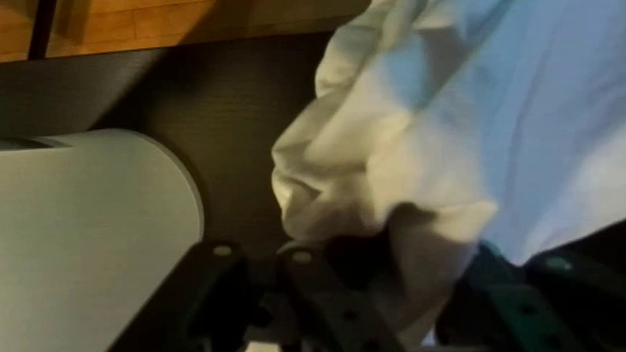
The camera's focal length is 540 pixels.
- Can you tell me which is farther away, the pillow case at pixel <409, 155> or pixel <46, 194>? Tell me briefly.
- pixel <46, 194>
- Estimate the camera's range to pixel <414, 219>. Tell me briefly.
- It's about 132 mm away.
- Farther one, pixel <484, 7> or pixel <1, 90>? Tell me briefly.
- I think pixel <1, 90>.
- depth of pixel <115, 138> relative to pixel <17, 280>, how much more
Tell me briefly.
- That's about 178 mm.
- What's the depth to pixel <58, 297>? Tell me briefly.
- I'd estimate 276 mm.
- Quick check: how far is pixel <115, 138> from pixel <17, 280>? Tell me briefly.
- 196 mm or so.
